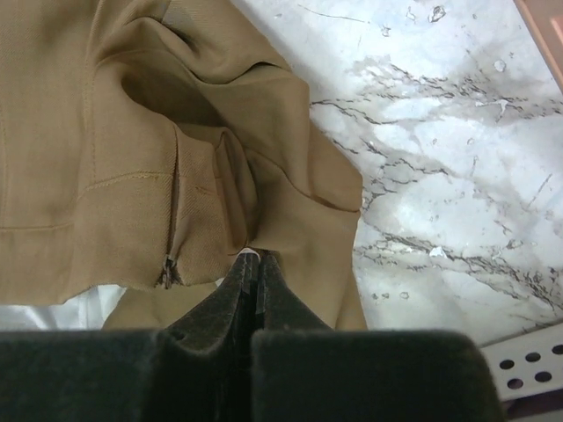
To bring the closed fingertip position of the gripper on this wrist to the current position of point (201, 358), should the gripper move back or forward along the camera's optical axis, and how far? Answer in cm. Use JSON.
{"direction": "back", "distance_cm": 10.6}

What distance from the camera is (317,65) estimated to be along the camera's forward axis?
0.690ft

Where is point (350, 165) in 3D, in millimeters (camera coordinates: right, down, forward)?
(40, -26, 224)

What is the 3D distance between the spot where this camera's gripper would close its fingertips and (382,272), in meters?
0.128

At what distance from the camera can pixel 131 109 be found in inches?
7.53

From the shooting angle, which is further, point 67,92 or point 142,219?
point 67,92

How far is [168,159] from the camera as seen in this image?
0.185 m

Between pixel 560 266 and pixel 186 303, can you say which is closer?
pixel 560 266

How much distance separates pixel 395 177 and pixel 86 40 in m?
0.204

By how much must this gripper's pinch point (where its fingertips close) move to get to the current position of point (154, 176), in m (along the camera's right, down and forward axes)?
(-0.053, -0.036, 0.033)

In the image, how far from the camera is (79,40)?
0.230 m

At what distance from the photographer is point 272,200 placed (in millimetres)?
253

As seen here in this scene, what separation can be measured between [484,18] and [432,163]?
7.5cm

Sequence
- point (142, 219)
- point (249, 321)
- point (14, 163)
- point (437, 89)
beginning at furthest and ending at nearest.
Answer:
point (14, 163) → point (437, 89) → point (142, 219) → point (249, 321)

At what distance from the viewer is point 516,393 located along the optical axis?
0.209m

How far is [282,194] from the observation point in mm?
251

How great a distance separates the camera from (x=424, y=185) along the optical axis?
22.4 cm

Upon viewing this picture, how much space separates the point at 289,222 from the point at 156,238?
101 mm

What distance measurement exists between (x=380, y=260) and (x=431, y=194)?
53 mm

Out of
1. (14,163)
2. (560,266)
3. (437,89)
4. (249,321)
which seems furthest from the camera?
(14,163)

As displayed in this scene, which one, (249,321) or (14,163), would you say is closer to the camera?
(249,321)

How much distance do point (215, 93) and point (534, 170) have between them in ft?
0.606

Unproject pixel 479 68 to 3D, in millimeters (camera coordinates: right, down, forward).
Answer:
(101, -73, 196)

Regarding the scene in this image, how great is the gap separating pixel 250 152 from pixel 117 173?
0.279ft

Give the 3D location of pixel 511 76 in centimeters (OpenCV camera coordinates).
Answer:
(11.7, -6.9, 19.5)

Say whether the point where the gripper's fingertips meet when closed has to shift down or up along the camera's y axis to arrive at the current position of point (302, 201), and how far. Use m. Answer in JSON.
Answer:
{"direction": "up", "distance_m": 0.026}

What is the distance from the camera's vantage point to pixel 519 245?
8.94 inches
